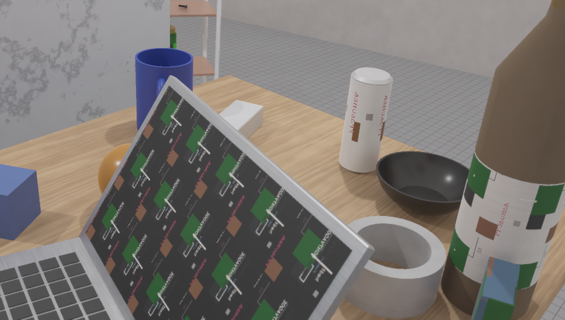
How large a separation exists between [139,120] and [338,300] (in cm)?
56.0

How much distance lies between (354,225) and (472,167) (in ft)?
0.448

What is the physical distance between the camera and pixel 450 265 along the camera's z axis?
0.630 metres

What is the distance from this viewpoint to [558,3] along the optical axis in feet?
1.655

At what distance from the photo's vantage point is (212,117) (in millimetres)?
559

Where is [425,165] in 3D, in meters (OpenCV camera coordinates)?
(0.188, 0.007, 0.834)

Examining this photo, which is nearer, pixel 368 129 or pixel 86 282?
pixel 86 282

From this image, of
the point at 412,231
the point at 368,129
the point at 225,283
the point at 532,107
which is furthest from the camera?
the point at 368,129

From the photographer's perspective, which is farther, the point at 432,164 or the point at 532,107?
the point at 432,164

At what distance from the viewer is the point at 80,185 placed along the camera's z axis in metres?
0.767

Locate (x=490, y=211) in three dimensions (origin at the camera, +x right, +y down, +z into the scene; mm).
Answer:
(186, 46, 568)

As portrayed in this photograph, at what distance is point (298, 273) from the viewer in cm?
43.4

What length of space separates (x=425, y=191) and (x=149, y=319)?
42.0 centimetres

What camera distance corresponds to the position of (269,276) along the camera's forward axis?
0.451 metres

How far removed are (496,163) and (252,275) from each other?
23.9cm

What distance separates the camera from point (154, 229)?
22.32 inches

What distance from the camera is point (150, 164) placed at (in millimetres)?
604

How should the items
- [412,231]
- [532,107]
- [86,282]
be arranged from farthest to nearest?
[412,231] → [86,282] → [532,107]

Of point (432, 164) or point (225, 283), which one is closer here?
point (225, 283)

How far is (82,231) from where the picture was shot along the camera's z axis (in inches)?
25.78

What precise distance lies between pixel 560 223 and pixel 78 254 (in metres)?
0.566

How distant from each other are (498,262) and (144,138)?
0.352m

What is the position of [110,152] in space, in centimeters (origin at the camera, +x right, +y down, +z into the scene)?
(-19.1, -0.9, 70.4)
